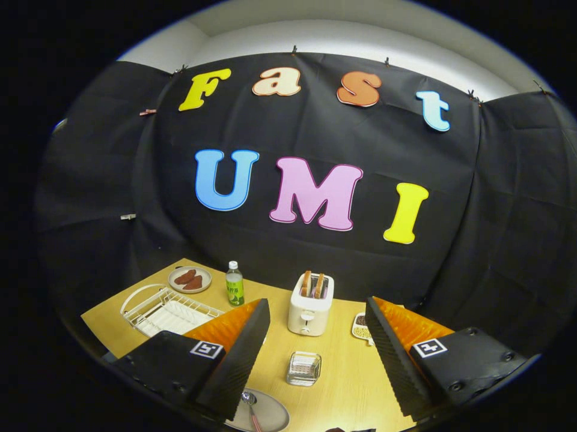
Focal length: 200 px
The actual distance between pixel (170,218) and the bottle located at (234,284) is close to 65 cm.
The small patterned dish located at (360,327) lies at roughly 52 cm from the camera.
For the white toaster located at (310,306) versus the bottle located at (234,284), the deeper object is the bottle.
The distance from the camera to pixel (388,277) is 78 cm.
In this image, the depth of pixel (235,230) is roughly 86 cm.
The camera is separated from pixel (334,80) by 64 cm.
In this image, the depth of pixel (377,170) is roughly 71 cm.
